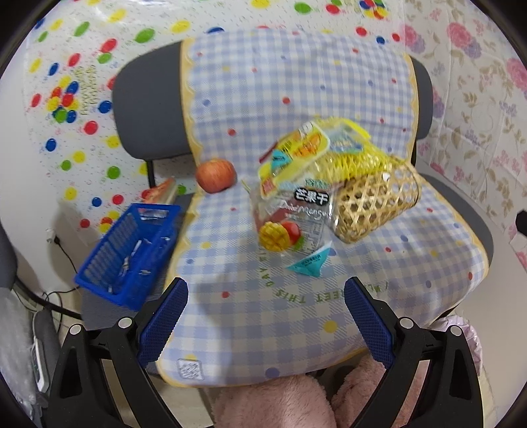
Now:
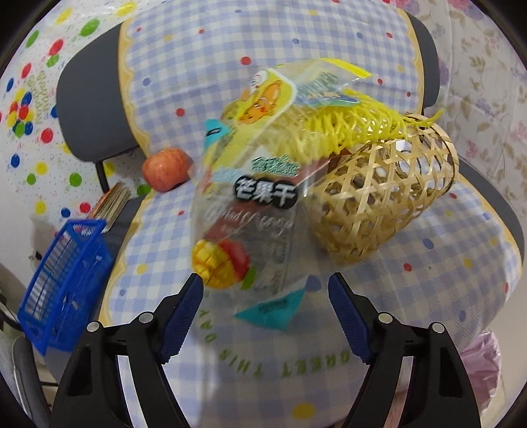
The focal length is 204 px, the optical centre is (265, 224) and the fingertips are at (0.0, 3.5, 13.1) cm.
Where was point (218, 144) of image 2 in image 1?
[280, 166]
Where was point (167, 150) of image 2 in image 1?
[218, 160]
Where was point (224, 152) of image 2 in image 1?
[283, 172]
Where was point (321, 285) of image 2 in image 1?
[336, 253]
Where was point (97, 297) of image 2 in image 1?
[162, 266]
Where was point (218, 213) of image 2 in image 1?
[281, 206]
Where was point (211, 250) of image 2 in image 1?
[275, 227]
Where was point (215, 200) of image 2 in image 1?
[279, 199]
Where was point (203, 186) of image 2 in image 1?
[261, 191]
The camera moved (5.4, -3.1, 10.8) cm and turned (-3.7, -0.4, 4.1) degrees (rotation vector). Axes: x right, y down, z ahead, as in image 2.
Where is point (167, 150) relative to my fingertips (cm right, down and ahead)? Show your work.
Match in image 1: (218, 160)
Lens distortion: too large to triangulate
Estimated depth ≈ 28.6 cm
Right of the camera ≈ -15.8 cm
Down from the camera ≈ -11.9 cm
From the fingertips = (right, down, depth) - fingertips = (-15.8, -11.9, 28.6) - (0.0, 3.5, 13.1) = (-15.8, -15.4, 15.5) cm
Would closing now pinch that exact spot? no
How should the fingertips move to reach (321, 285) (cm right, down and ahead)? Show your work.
Match in image 1: (336, 253)
Lens distortion: small
Corrected for the turn = (336, 253) rotated by (3.7, 0.4, -4.1) degrees = (339, 235)
Shift in y = 235 - 285 = -50 px
Pixels from centre = 235 - 224 = 11 px
Depth = (focal length · move down - pixels from centre · move ahead) / shift = (204 · (-3.1) - 11 · 10.8) / (-50) = (-632.4 - 118.8) / (-50) = -751.2 / (-50) = 15.0 cm
Right of the camera ≈ 4.4 cm
Down from the camera ≈ 4.8 cm
From the fingertips = (right, down, depth) - fingertips = (4.4, 4.8, 15.0) - (0.0, 3.5, 13.1) = (4.4, 1.3, 1.9) cm
Would closing now pinch that exact spot? maybe
